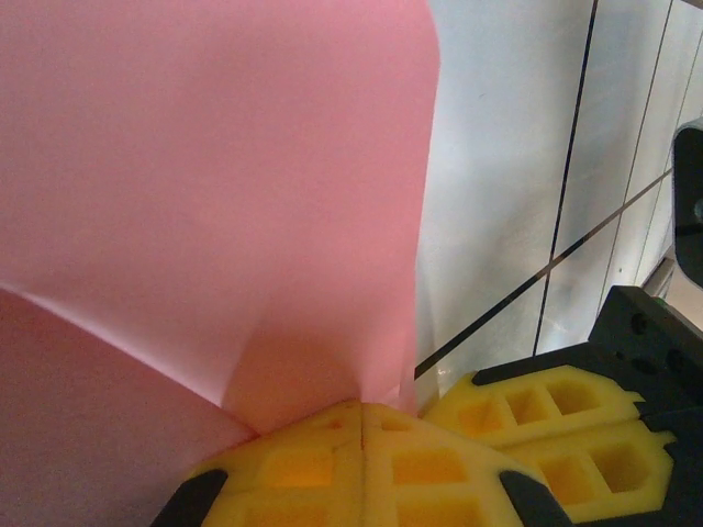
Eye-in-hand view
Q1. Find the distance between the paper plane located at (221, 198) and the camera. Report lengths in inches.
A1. 2.3 inches

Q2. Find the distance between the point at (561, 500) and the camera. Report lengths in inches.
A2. 3.7 inches

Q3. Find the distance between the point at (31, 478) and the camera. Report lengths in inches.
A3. 2.0 inches

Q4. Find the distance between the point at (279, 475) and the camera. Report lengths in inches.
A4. 2.7 inches

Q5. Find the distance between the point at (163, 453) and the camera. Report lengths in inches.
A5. 2.4 inches

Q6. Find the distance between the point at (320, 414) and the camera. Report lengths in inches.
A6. 3.3 inches

